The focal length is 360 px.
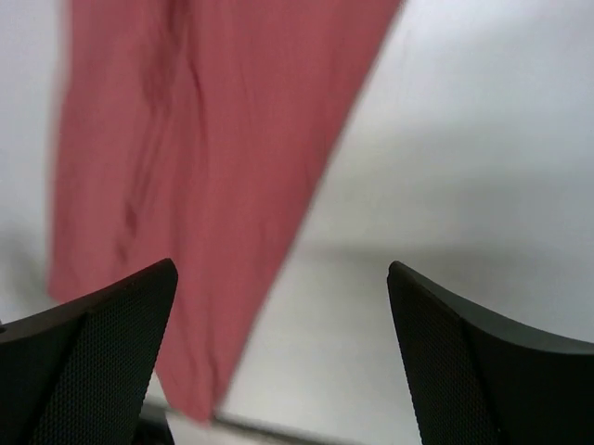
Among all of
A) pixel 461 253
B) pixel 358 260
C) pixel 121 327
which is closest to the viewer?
pixel 121 327

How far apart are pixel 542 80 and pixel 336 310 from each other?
181 mm

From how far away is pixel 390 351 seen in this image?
0.256 meters

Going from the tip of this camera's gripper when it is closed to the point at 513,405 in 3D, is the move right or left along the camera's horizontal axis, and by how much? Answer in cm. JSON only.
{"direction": "right", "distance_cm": 4.5}

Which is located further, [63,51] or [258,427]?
[258,427]

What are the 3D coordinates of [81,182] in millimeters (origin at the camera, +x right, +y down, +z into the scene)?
(-203, -43, 339)

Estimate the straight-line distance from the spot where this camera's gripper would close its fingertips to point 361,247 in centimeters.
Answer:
9.9

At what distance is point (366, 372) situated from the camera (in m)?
0.272

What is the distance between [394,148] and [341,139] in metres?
0.032

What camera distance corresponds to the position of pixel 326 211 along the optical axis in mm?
237

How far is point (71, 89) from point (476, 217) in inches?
12.83

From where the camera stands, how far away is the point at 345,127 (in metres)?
0.212

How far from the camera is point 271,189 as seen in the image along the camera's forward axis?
0.244m

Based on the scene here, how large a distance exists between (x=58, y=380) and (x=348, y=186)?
180mm

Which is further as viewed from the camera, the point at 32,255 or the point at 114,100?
the point at 32,255

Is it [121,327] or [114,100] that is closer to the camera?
[121,327]

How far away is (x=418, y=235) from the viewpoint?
217 mm

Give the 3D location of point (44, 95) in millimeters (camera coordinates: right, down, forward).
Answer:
(-225, -118, 319)

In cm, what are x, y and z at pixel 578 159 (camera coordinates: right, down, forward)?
(13.3, -3.2, 16.9)

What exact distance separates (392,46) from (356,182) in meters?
0.076

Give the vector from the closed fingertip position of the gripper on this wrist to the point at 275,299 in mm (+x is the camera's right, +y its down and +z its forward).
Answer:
(-11, 40, 135)

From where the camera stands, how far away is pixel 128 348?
4.17 inches

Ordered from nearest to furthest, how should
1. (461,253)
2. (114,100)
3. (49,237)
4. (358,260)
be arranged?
(461,253), (358,260), (114,100), (49,237)

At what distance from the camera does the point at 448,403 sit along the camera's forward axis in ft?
0.299

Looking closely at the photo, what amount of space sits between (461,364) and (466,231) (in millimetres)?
136

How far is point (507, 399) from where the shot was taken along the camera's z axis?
2.60 inches

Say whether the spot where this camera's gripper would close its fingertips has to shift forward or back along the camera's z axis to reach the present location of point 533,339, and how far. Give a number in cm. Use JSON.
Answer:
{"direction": "back", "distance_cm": 7.7}
